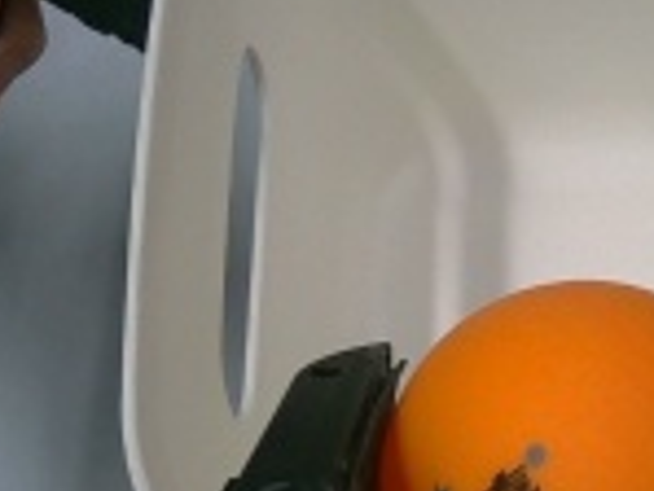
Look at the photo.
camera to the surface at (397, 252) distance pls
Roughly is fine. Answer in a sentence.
The surface at (397, 252) lies at roughly 0.30 meters from the camera.
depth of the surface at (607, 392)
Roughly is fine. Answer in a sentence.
As far as I can tell, the surface at (607, 392) is 0.07 meters from the camera.
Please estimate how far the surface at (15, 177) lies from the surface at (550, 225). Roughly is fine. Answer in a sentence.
The distance from the surface at (15, 177) to the surface at (550, 225) is 0.18 meters.
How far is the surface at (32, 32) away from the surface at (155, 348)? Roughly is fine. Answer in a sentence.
The distance of the surface at (32, 32) from the surface at (155, 348) is about 0.14 meters.
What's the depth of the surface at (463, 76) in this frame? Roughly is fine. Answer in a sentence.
In camera coordinates, the surface at (463, 76) has a depth of 0.30 meters.
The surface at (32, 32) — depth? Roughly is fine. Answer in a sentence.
The range from the camera to the surface at (32, 32) is 0.26 meters.
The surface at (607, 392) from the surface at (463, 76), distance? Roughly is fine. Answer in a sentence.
The real-world distance between the surface at (607, 392) and the surface at (463, 76) is approximately 0.24 meters.
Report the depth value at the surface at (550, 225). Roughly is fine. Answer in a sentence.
The surface at (550, 225) lies at roughly 0.31 meters from the camera.
